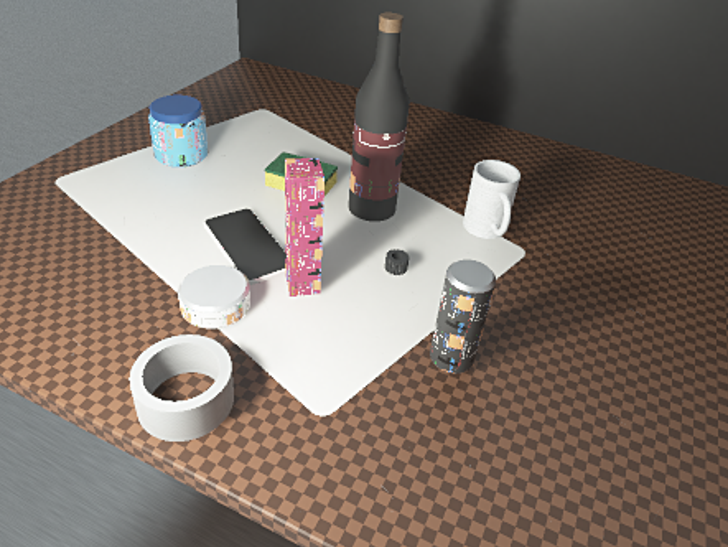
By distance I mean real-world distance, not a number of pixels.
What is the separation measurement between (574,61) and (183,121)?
2.310 feet

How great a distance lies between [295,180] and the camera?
665 millimetres

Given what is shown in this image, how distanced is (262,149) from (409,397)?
22.80 inches

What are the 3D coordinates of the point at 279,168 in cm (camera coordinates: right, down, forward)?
(-13.6, -16.9, 95.4)

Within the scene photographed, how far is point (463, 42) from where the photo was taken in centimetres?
114.2

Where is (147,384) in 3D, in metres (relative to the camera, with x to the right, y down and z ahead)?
(-0.225, 0.115, 0.633)

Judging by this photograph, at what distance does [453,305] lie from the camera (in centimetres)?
63.8

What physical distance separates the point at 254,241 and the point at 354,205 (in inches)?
6.59

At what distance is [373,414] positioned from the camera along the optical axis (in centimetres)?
65.4

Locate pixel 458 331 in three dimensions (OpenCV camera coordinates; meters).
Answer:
(0.103, 0.063, 0.656)

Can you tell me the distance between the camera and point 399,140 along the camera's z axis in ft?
2.759

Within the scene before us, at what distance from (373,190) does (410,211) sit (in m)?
0.093

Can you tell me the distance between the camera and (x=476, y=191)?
0.871m

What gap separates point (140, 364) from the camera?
24.40 inches

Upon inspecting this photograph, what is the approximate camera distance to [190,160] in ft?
3.240

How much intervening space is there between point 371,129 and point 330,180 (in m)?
0.162

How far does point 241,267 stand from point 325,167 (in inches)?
10.05

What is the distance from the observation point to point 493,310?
2.592 ft
